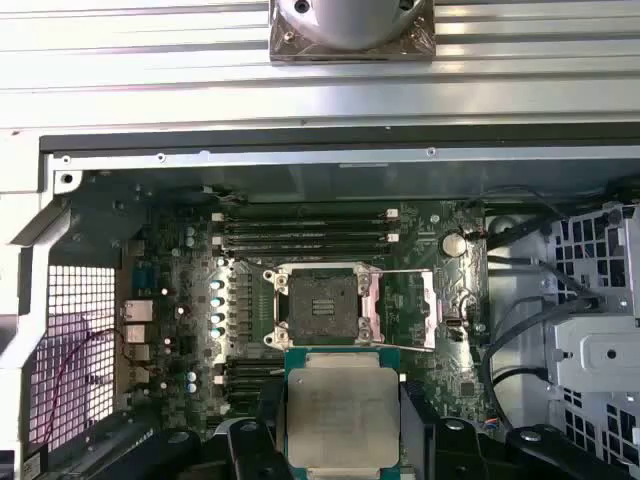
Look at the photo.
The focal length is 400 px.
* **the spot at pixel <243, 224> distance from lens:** 0.347 m
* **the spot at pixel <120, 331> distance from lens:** 0.314 m
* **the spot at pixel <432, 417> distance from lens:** 0.118 m
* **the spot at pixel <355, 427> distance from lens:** 0.155 m
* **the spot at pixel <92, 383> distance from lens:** 0.278 m
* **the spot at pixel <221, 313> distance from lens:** 0.341 m
